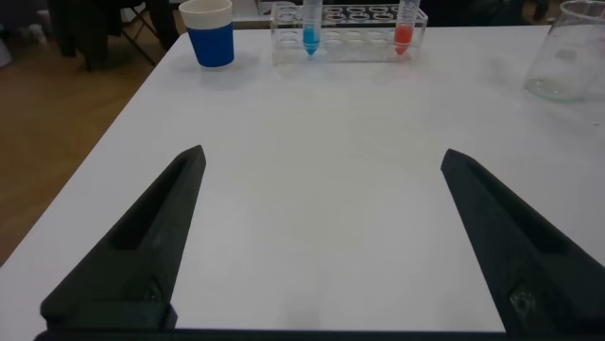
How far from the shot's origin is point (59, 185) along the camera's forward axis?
130.8cm

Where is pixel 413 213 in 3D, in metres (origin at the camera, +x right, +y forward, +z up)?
(0.107, 0.280, -0.041)

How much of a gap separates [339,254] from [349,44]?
1.222 ft

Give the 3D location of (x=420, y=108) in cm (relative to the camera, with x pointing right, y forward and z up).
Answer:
(16.3, 40.3, 8.0)

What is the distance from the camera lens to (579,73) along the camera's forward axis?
14.64 inches

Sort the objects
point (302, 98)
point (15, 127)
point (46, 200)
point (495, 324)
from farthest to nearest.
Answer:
point (15, 127)
point (46, 200)
point (302, 98)
point (495, 324)

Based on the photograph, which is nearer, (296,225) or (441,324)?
(441,324)

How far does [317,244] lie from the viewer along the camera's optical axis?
0.26 meters

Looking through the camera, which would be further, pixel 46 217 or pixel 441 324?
pixel 46 217

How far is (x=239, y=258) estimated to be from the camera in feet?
0.82

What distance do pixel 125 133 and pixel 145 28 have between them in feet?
9.21

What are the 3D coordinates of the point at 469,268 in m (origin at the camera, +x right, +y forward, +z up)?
(0.136, 0.240, -0.078)

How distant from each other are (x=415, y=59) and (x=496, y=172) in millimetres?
272

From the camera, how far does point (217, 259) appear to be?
0.25 m

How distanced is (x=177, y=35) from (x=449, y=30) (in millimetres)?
1839

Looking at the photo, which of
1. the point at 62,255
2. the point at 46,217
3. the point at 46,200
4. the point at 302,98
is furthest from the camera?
the point at 46,200

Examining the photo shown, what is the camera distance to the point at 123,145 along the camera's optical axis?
355 millimetres

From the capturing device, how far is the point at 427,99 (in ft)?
1.37

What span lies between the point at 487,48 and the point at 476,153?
1.039 feet

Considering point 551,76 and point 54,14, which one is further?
point 54,14

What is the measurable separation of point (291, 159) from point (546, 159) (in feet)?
0.91

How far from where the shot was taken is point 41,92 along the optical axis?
6.214 ft

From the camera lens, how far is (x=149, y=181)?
312 mm
